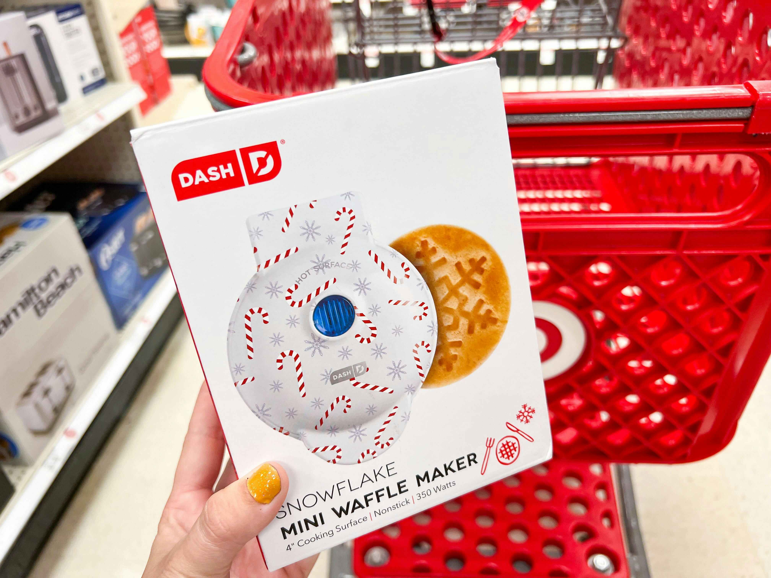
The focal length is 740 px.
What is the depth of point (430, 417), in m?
0.328
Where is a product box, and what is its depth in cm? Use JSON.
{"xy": [355, 294], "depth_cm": 30.3}
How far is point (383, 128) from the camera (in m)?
0.285
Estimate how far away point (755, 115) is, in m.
0.300
